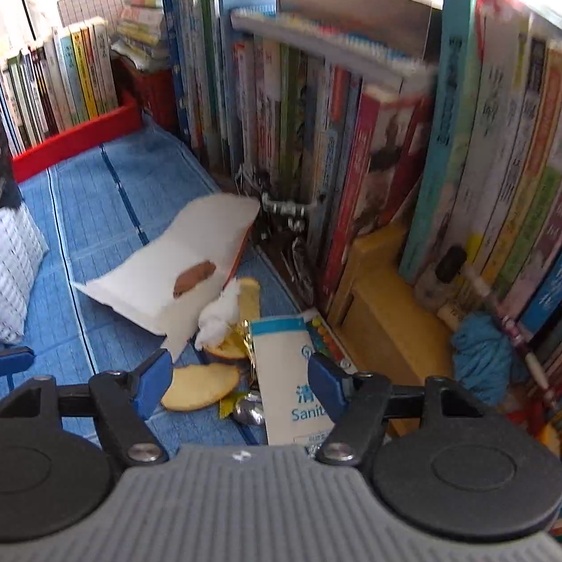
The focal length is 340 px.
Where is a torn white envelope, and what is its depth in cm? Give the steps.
Location: (210, 228)
Edge pixels: (127, 318), (219, 193)
Span in pixels = √((219 − 127)² + (318 − 193)²) = 155 px
Real span ≈ 16.8 cm
Depth = focal length × real span ÷ span in pixels = 340 × 16.8 ÷ 155 = 36.9 cm
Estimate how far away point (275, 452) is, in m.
0.056
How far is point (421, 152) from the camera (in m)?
0.185
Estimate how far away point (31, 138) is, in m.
0.514
